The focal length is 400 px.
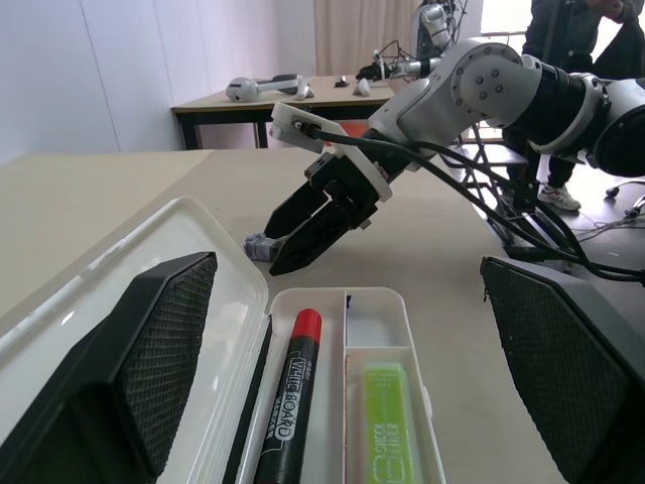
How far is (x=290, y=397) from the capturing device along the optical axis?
0.18 meters

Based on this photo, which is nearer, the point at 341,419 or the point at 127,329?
the point at 127,329

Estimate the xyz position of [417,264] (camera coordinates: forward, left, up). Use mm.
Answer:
(320, -78, -17)

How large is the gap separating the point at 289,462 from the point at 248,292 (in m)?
0.11

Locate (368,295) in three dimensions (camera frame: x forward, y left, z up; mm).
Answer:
(258, -31, -34)

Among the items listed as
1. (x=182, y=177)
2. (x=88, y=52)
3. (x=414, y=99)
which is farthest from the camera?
(x=88, y=52)

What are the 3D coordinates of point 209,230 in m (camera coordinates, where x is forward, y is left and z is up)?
(0.236, 0.066, 0.008)

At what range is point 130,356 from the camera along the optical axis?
0.06m

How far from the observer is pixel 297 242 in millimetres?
305

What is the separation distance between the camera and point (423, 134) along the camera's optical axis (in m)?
0.31

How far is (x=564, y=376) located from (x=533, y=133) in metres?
0.29

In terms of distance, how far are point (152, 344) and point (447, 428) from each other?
170mm

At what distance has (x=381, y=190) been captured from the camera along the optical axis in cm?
28.7

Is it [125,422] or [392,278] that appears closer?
[125,422]

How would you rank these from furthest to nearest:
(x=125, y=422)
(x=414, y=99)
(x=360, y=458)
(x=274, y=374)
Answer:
(x=414, y=99) > (x=274, y=374) > (x=360, y=458) > (x=125, y=422)

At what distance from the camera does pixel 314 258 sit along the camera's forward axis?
316 millimetres

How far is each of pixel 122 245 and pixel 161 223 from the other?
3.8cm

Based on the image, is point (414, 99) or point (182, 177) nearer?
point (414, 99)

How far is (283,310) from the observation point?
0.26 meters

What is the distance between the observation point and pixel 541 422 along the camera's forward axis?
0.244 ft

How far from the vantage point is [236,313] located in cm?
22.3

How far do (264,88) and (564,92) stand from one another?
3.635 ft

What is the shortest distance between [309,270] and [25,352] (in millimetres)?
212
